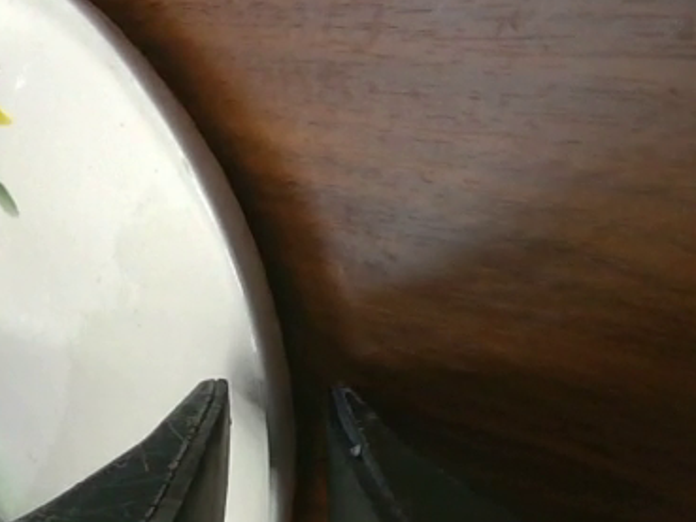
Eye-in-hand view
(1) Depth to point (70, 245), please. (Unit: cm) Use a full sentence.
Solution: Point (70, 245) has a depth from the camera of 17.4cm.
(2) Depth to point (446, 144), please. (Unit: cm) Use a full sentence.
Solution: Point (446, 144) has a depth from the camera of 12.1cm.
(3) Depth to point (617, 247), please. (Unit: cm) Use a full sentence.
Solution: Point (617, 247) has a depth from the camera of 11.0cm.
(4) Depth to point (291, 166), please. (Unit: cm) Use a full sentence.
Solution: Point (291, 166) has a depth from the camera of 14.0cm.
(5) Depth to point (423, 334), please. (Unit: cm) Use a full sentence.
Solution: Point (423, 334) has a depth from the camera of 13.5cm.
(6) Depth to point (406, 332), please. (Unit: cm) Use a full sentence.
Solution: Point (406, 332) has a depth from the camera of 13.7cm.
